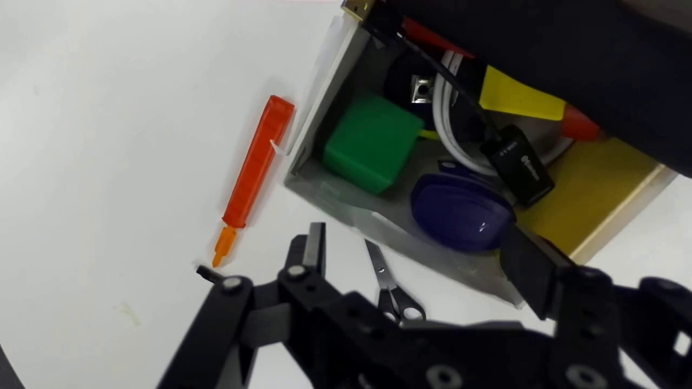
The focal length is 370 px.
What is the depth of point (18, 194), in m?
0.402
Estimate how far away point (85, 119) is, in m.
0.350
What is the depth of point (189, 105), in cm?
32.6
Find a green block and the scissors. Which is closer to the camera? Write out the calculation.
Green block: pixel (368, 147), depth ~ 25.3 cm
Scissors: pixel (400, 308), depth ~ 37.1 cm
Compare the depths: 25.3 < 37.1
Answer: green block
